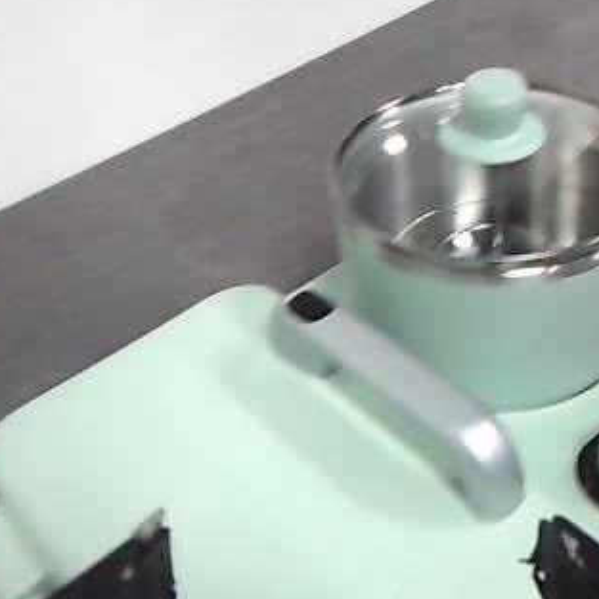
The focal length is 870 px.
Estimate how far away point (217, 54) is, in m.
0.776
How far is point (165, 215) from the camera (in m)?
0.677
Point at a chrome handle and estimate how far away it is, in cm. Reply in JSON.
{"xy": [318, 337], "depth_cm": 37.5}
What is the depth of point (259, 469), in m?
0.369
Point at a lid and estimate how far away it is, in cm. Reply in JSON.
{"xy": [416, 165], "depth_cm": 46.7}
